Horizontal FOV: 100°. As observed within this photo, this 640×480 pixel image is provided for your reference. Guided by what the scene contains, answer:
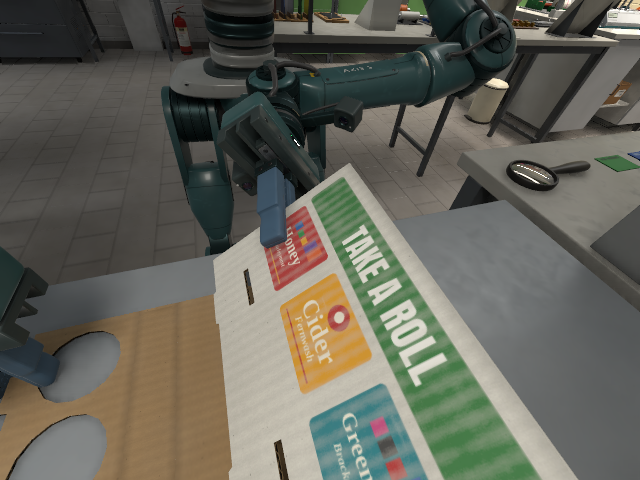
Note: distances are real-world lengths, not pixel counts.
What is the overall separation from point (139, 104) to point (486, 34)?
3.101 meters

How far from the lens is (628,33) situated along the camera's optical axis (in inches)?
79.94

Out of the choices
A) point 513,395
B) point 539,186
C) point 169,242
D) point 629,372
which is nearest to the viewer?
point 513,395

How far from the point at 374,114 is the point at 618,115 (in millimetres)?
2518

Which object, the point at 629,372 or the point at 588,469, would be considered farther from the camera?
the point at 629,372

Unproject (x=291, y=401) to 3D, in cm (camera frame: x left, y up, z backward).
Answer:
(1.6, -9.2, -15.4)

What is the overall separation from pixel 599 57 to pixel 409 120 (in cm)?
136.4

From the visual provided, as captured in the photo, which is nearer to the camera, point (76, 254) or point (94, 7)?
point (76, 254)

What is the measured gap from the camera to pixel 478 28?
0.352 meters

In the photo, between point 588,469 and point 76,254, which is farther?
point 76,254

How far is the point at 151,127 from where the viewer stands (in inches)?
89.93

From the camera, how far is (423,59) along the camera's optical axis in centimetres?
34.7

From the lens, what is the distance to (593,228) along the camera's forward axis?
41.9 cm

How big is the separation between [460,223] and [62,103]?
11.434 feet

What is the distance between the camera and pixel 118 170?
185.2cm

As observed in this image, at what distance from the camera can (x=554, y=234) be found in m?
0.420

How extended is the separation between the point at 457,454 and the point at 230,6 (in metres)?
0.632

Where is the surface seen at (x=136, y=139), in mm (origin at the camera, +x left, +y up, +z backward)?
(1449, 794, -2138)

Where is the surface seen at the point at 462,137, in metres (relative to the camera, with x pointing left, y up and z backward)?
(-1.379, 0.992, -2.618)

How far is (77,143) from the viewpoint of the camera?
6.678 ft

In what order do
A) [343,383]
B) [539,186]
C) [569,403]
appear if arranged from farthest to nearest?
1. [539,186]
2. [569,403]
3. [343,383]

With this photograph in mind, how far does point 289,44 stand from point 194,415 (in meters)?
1.412

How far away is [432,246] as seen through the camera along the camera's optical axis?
0.366 metres
